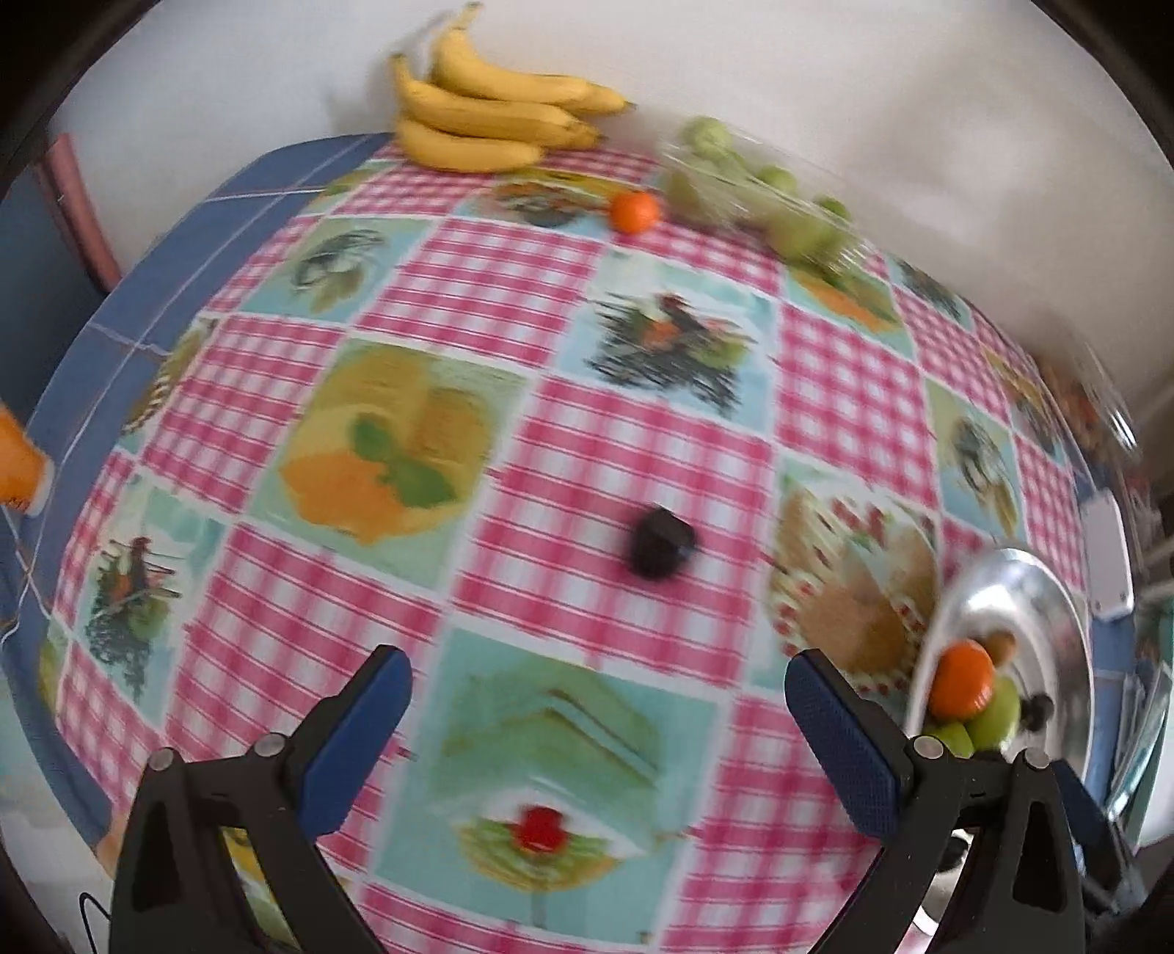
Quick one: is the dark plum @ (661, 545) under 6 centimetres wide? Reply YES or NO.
YES
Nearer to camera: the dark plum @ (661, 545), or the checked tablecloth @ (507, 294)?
The dark plum
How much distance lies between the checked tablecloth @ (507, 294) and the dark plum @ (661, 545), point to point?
6.9 inches
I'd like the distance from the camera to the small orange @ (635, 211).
9.8 inches
